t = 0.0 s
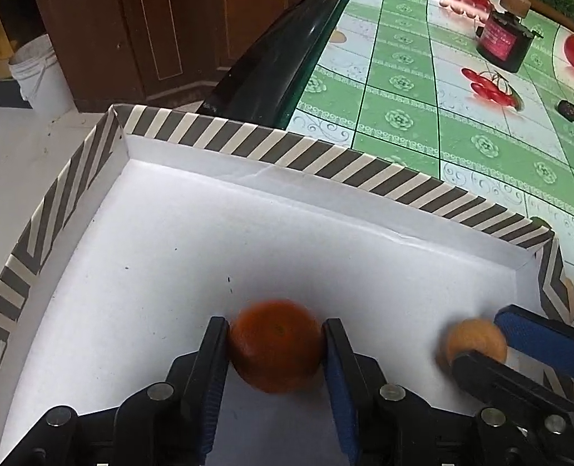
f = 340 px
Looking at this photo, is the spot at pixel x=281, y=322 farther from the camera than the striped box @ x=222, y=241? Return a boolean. False
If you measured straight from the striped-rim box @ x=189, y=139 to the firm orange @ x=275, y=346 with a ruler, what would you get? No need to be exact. Straight line: 0.10 meters.
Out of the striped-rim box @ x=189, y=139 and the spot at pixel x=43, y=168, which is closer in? The striped-rim box @ x=189, y=139.
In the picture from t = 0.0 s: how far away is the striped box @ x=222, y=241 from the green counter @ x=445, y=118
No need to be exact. Straight line: 0.19 meters.
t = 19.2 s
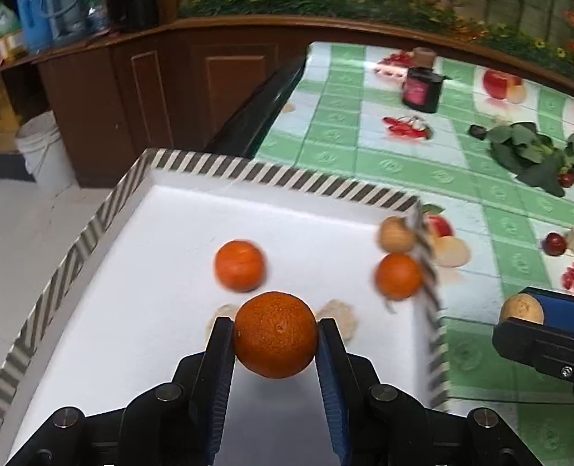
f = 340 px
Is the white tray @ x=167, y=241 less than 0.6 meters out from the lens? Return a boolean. True
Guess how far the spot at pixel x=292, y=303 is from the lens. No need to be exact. Roughly 0.12 meters.
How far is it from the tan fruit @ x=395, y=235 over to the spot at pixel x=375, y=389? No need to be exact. Approximately 0.17 meters.
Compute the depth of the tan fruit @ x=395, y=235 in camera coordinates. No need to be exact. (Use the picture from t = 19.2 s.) 0.24 meters from the camera.
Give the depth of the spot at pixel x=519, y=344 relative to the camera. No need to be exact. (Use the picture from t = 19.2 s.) 0.11 meters from the camera.
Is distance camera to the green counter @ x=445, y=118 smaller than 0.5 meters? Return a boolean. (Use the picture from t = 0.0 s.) True
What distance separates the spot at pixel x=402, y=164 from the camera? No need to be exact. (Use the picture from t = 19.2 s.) It's roughly 0.35 meters from the lens.
